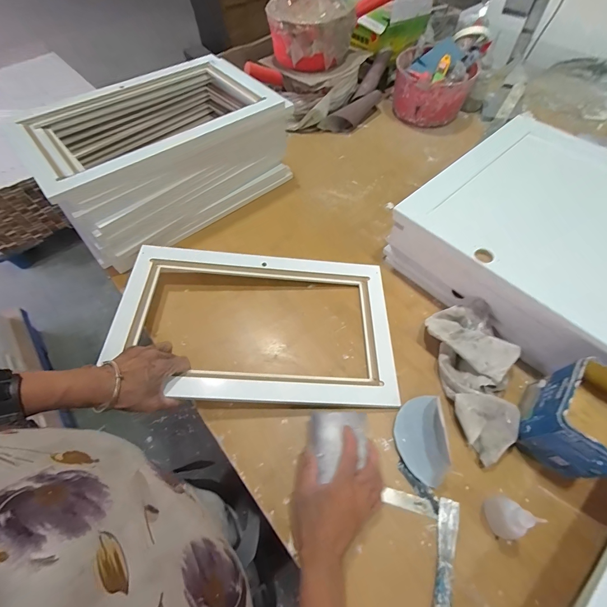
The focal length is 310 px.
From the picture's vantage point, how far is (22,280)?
1.473 m

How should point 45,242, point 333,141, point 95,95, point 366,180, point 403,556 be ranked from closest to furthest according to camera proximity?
point 403,556, point 95,95, point 366,180, point 333,141, point 45,242

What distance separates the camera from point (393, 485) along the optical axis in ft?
1.306

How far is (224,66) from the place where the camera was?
0.654 metres

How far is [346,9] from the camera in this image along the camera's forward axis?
2.332 feet

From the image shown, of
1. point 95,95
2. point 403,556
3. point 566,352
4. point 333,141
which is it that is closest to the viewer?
point 403,556

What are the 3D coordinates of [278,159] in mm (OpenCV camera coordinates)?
(-55, -308, 667)

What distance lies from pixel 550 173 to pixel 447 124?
32.4cm

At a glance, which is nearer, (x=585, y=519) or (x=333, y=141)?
(x=585, y=519)

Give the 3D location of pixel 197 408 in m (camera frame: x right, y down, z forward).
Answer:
(-0.152, 0.151, 0.448)

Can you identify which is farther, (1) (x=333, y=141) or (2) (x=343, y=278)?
(1) (x=333, y=141)

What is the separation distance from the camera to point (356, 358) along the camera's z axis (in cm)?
49.1

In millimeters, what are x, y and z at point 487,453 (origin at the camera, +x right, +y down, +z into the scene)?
(239, 195, 405)

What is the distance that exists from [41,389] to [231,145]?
46.0 centimetres

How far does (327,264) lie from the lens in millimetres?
559

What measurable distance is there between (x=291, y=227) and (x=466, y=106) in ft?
2.013

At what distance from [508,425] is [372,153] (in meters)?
0.635

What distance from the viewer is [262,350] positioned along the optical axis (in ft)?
1.638

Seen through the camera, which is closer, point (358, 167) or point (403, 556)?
point (403, 556)

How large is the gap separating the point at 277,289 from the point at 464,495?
40.1 cm

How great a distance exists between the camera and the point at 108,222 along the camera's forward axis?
1.605ft

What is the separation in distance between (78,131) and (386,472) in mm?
764

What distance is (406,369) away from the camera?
18.86 inches
